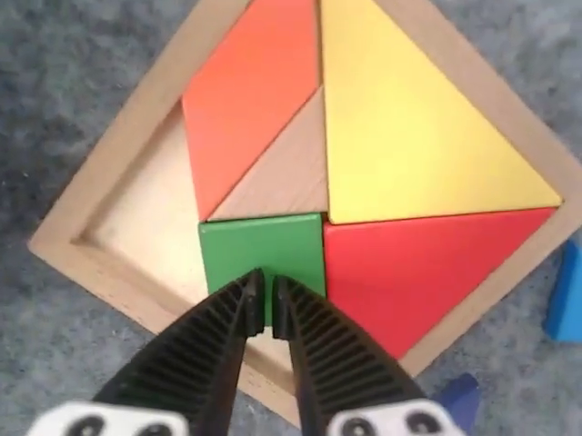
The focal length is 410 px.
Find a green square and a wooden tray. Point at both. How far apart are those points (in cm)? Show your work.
Green square: pixel (274, 250), depth: about 11.7 cm
Wooden tray: pixel (110, 194), depth: about 11.4 cm
Offset across the image: about 4.8 cm
Depth offset = 11.7 - 11.4 = 0.3 cm
Distance = sqrt(offset across the image^2 + depth offset^2) = sqrt(4.8^2 + 0.3^2) = 4.8 cm
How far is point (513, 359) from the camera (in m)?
0.146
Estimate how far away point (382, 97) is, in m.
0.108
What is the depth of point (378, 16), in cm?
10.4
